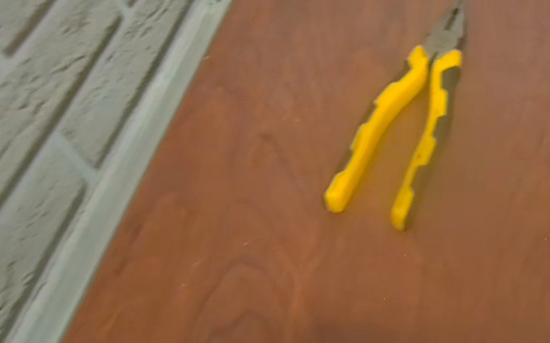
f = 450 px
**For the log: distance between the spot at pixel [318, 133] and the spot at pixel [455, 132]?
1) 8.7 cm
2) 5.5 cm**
1

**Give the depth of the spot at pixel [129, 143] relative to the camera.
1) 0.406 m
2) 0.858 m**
1

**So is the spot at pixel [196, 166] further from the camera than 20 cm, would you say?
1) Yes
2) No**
1

